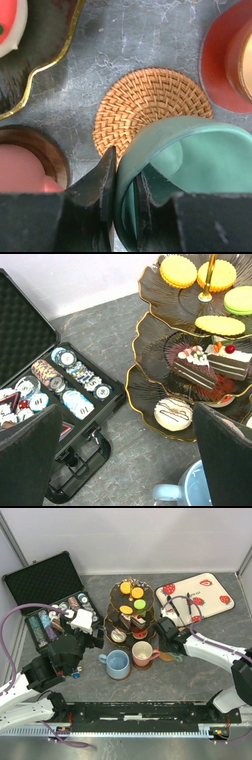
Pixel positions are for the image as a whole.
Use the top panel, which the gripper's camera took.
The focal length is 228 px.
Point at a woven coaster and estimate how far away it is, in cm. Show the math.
Position in the image: (143, 99)
Endpoints: (92, 133), (195, 83)
Size in the image = √((195 − 92)² + (133 − 83)²) = 114 px
Real size ≈ 9.3 cm
Depth = focal length × real size ÷ size in the image = 228 × 9.3 ÷ 114 = 18.6 cm
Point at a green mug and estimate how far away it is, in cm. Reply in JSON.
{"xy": [200, 157], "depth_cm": 16.2}
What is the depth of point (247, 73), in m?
0.171
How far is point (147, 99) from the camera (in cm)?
18.1
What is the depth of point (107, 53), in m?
0.176
